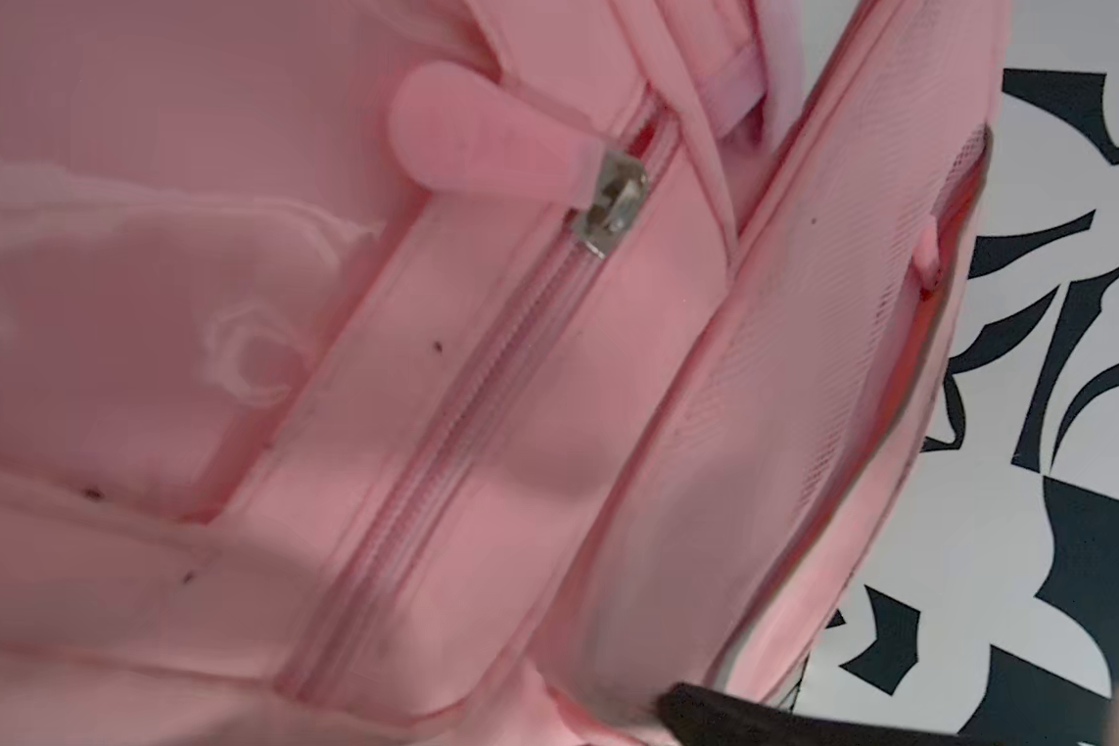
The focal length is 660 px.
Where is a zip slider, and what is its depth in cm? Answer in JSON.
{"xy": [472, 139], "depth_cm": 7.4}
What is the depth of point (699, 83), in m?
0.10
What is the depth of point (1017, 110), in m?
0.60
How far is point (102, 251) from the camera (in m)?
0.06
